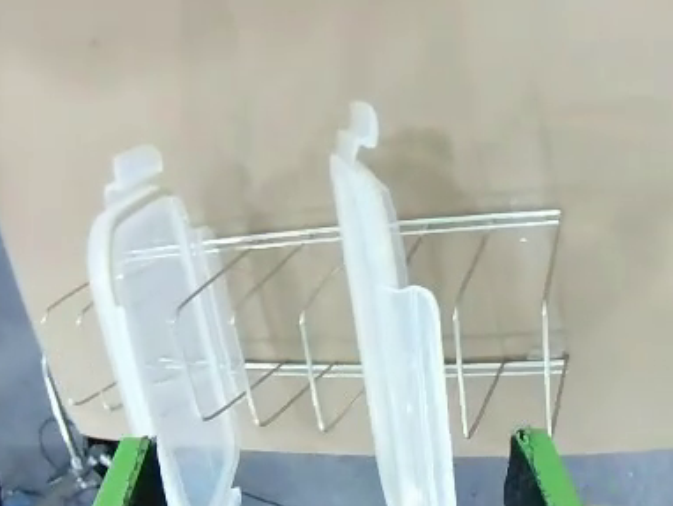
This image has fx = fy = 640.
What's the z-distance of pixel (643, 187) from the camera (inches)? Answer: ~12.0 in
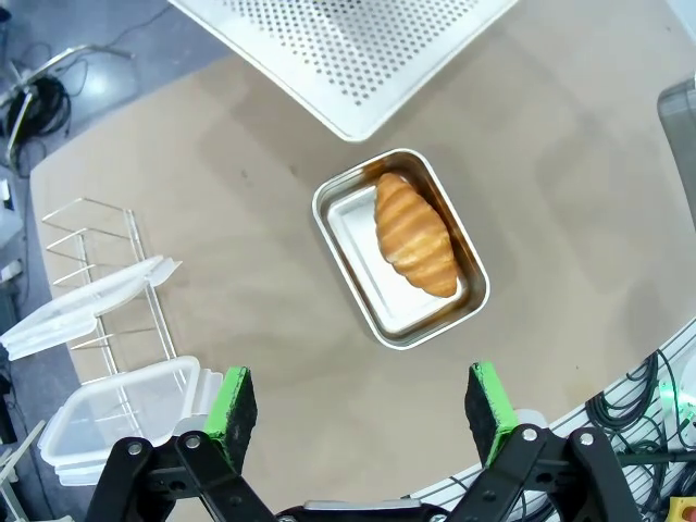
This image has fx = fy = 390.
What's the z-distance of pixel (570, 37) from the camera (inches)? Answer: ~18.1 in
